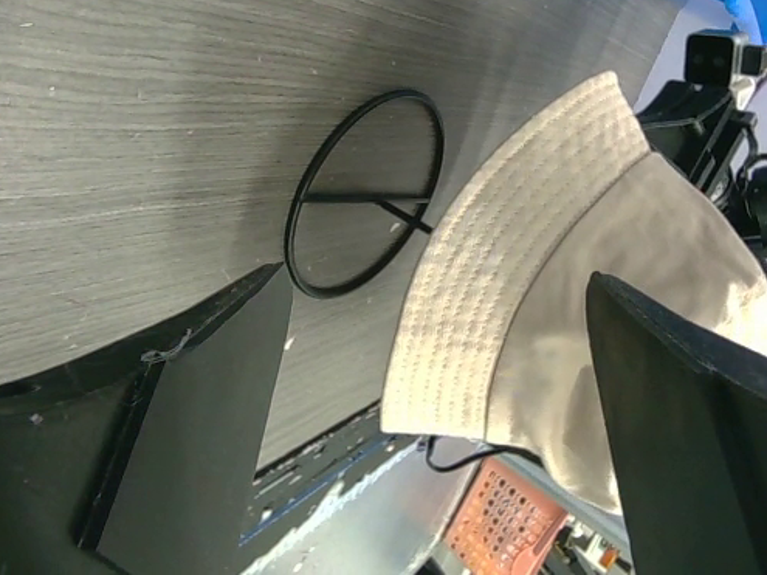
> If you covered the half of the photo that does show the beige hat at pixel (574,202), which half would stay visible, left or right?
left
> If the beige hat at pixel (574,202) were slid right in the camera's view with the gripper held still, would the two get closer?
no
